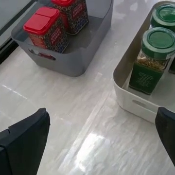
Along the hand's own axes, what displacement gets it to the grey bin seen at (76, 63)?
Left 0.030 metres, up 0.003 metres, forward 0.181 metres.

